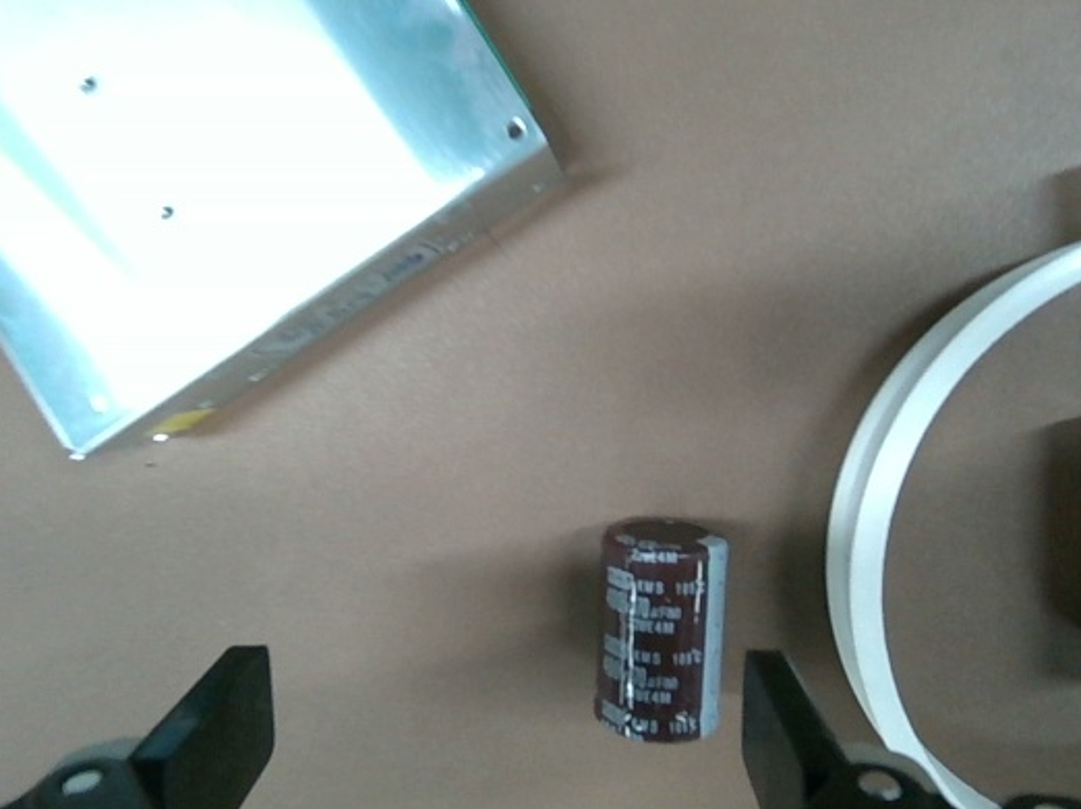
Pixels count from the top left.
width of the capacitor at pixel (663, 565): 2.7 cm.
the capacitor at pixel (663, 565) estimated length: 5.1 cm.
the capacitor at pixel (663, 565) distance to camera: 18.1 cm.
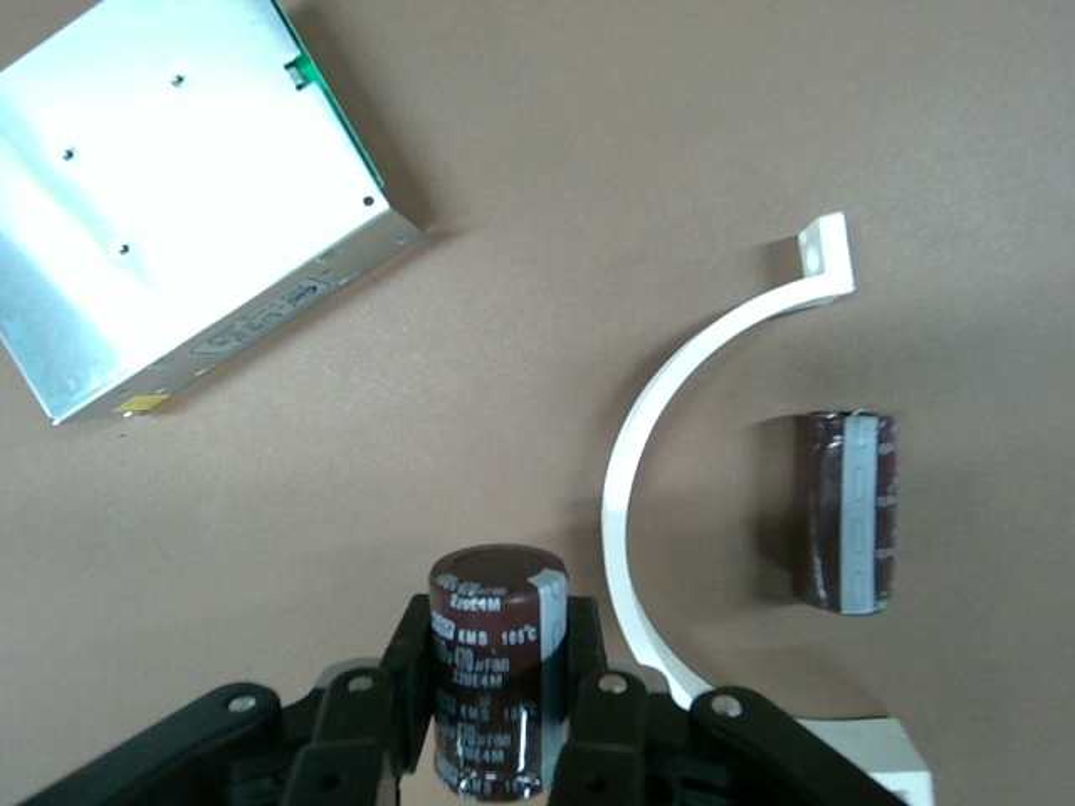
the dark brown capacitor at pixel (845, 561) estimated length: 6.2 cm.
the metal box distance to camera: 19.6 cm.
